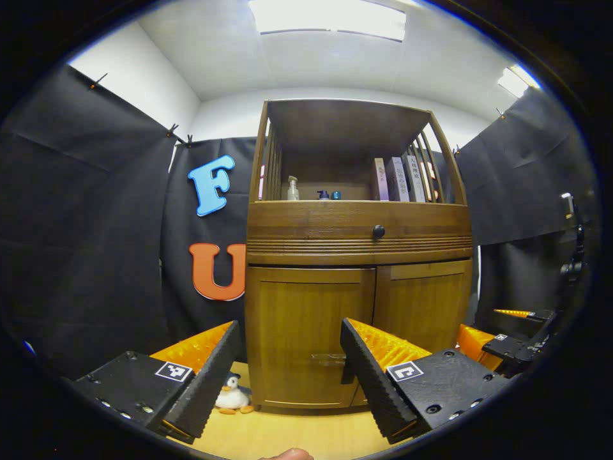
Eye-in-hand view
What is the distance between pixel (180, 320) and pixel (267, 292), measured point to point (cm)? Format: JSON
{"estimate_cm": 70.7}

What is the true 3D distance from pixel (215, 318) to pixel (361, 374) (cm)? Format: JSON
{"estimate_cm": 87.2}

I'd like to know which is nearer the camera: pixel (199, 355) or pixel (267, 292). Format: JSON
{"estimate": "pixel (199, 355)"}

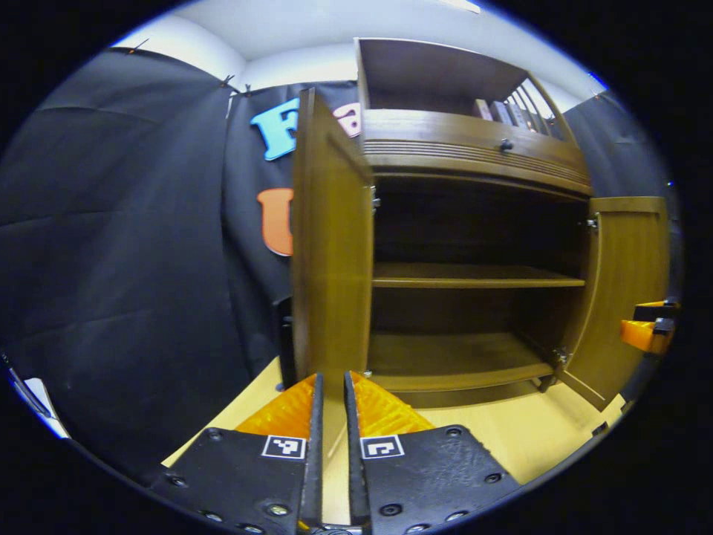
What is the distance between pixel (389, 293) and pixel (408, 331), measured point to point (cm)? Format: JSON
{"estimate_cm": 16.4}

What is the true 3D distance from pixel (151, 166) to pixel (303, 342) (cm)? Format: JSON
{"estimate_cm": 74.8}

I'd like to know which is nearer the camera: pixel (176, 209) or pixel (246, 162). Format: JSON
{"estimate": "pixel (176, 209)"}

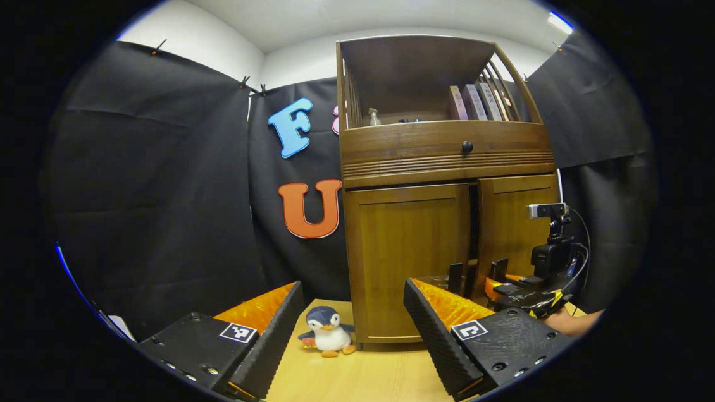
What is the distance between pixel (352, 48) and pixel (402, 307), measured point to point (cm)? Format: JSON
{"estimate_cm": 88.3}

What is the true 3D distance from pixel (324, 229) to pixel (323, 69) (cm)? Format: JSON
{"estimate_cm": 122.8}

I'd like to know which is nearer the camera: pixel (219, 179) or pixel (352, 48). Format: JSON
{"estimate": "pixel (352, 48)"}

